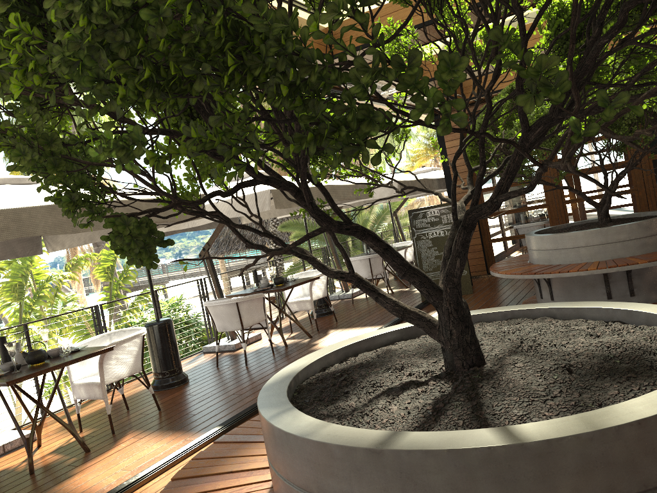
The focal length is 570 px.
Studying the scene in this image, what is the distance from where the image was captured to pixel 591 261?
19.2 ft

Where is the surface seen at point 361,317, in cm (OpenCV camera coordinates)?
(48, 118, 820)

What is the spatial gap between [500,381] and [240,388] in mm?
4178

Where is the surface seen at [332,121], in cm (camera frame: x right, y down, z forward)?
(1, -17, 85)

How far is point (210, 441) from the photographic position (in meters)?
4.14

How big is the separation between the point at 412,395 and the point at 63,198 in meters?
1.16

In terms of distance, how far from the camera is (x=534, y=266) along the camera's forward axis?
20.6 feet

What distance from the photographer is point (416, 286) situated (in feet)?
6.40

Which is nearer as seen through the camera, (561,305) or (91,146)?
(91,146)

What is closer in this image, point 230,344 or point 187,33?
point 187,33

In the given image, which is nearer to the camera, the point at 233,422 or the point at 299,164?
the point at 299,164

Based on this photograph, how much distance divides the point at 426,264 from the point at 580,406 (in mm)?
7279

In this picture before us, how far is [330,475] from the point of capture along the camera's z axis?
1.49 m

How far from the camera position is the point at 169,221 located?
4.55 m

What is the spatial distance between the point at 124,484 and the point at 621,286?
489 centimetres

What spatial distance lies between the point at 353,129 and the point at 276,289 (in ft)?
20.1

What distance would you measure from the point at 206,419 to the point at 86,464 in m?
0.95

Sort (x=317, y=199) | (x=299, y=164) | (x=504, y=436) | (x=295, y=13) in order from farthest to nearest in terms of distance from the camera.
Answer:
(x=317, y=199), (x=299, y=164), (x=504, y=436), (x=295, y=13)

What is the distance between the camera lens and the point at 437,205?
8826mm

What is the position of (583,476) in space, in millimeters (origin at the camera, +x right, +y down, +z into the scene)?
(563, 532, 1256)

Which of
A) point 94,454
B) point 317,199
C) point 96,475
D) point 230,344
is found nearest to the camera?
point 317,199

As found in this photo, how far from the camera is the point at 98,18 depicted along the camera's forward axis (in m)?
0.80

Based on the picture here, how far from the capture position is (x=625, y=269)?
5319 millimetres
